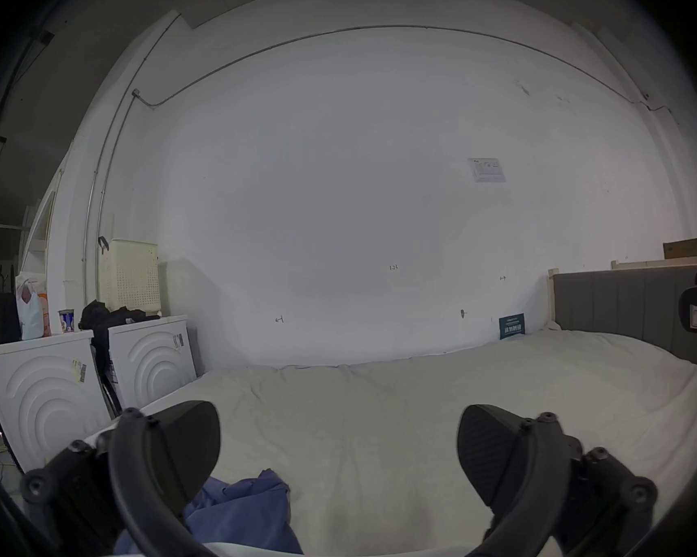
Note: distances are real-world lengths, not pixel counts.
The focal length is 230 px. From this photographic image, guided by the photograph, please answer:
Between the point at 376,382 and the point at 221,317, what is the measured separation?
1.005 m

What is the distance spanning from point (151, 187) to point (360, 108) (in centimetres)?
178.5

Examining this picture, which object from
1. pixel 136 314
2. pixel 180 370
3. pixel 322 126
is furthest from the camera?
pixel 322 126

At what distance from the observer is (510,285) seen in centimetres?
109.7

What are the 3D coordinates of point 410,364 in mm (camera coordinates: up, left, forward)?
(-385, -281, 974)

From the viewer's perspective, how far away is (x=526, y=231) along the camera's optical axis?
1.098 metres

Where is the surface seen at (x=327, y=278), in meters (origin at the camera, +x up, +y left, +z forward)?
(0.001, 0.108, 1.200)

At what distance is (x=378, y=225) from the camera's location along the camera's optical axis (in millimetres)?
1186

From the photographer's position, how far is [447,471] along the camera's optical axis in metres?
0.307

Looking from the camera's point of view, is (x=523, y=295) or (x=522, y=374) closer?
(x=522, y=374)

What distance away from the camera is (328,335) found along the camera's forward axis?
1.182 m

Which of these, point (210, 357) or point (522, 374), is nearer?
point (522, 374)

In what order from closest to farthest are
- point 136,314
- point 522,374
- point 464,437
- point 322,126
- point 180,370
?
point 464,437, point 522,374, point 136,314, point 180,370, point 322,126

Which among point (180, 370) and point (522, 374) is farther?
point (180, 370)

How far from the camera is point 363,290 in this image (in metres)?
1.178

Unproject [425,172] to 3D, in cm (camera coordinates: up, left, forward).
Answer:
(59.9, -43.0, 117.4)

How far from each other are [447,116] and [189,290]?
2.028 m

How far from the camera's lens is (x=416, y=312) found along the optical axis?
1.145 metres

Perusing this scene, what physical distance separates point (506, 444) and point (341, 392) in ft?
2.602

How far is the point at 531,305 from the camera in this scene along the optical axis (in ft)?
3.515

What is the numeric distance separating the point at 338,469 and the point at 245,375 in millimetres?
798

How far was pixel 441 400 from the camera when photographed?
59.2 centimetres

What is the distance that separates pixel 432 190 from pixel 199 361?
178.5cm
